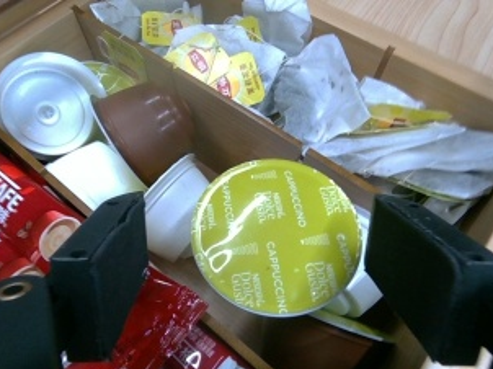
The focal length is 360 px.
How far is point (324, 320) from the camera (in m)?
0.119
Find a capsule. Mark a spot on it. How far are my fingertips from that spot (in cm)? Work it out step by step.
Where the fingertips would meet: pixel (252, 219), depth: about 11.4 cm
Capsule: pixel (275, 237), depth: about 10.8 cm
Forward = object depth - fingertip depth = 10.8 - 11.4 = -0.6 cm
Right of the fingertips: about 0.7 cm
Down from the fingertips: about 0.5 cm
Distance = sqrt(forward^2 + right^2 + down^2) = sqrt((-0.6)^2 + 0.7^2 + 0.5^2) = 1.0 cm
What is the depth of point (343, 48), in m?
0.169
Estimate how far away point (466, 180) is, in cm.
13.2
